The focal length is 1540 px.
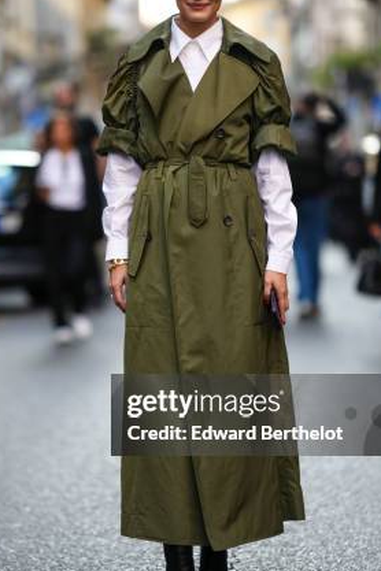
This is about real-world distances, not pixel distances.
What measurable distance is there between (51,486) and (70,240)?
583 cm

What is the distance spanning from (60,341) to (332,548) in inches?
272

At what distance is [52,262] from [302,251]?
2323 millimetres

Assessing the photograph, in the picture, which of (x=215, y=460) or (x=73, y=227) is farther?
(x=73, y=227)

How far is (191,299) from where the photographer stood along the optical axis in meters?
4.31

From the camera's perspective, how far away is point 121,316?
1461cm

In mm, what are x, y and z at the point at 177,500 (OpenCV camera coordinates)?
(-36, 597, 4285)

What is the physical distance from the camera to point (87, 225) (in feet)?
40.2

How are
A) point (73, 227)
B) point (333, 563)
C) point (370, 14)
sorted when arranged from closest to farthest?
point (333, 563)
point (73, 227)
point (370, 14)

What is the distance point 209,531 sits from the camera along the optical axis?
4.24m

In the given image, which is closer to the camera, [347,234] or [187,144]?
[187,144]

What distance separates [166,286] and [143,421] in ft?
1.26

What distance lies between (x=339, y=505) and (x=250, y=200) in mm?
2025

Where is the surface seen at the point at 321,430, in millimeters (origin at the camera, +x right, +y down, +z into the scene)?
(396, 440, 4675)

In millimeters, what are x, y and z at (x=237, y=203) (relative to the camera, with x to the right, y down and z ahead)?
(133, -231, 4336)

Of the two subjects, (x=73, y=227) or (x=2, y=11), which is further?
(x=2, y=11)

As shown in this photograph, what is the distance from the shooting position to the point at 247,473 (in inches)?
170

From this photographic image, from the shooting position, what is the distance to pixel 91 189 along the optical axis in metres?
12.2

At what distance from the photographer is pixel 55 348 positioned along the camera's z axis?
1185cm

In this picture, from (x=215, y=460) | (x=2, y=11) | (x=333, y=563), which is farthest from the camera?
(x=2, y=11)

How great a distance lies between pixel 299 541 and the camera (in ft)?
17.6

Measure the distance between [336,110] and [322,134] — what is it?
0.25 metres

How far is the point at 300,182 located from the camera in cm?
1311
